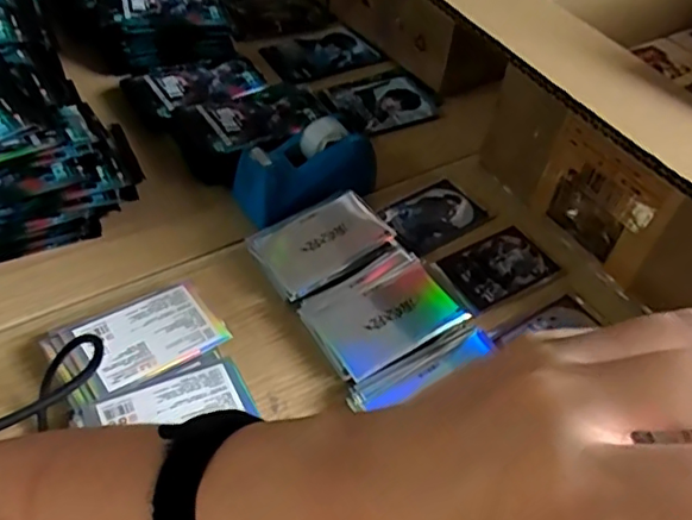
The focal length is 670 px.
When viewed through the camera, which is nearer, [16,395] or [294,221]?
[16,395]

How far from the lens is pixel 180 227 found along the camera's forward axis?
1.717ft

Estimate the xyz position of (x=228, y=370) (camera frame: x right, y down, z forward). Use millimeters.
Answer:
(-76, 71, 429)

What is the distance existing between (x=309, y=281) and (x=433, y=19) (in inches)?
12.55

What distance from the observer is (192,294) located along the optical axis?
1.553 ft

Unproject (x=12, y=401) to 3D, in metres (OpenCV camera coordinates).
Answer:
(-0.215, 0.091, 0.423)

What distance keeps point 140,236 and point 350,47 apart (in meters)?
0.348

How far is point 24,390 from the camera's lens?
16.72 inches

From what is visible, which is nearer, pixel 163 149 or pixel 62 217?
pixel 62 217

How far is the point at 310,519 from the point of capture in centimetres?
22.4

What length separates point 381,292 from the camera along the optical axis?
0.474 meters

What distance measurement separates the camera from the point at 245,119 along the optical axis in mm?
570

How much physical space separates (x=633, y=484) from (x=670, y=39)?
2.011 ft

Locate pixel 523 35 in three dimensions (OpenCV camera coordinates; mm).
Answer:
(102, -129, 385)

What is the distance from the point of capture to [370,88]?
68.0cm

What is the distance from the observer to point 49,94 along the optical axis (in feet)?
1.826

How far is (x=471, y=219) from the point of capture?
1.844ft

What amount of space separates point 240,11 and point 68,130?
312mm

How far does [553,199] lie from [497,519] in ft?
1.335

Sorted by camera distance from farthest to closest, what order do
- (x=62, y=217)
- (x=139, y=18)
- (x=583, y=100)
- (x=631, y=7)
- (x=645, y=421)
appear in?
1. (x=139, y=18)
2. (x=631, y=7)
3. (x=62, y=217)
4. (x=583, y=100)
5. (x=645, y=421)

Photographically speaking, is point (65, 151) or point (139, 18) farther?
point (139, 18)

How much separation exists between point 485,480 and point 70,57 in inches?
24.78

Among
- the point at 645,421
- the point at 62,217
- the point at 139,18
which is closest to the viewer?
the point at 645,421
